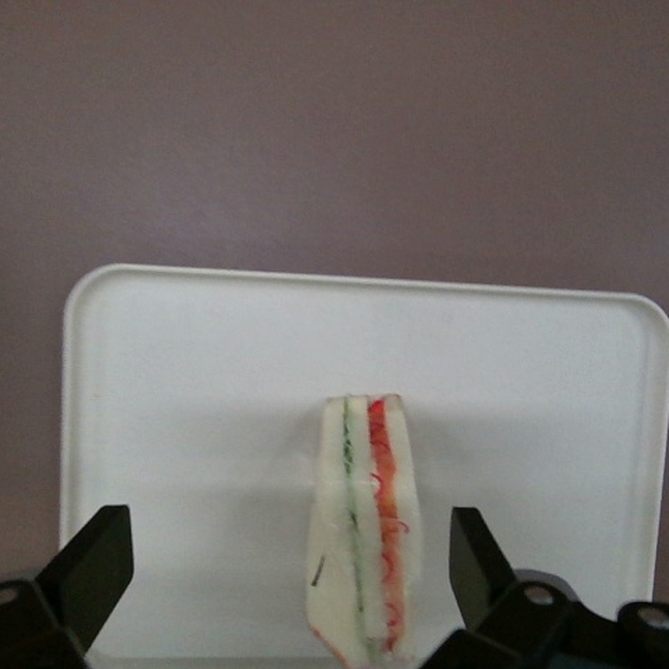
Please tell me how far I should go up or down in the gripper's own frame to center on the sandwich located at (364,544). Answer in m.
down: 0.051 metres
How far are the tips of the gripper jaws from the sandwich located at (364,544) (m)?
0.092 metres
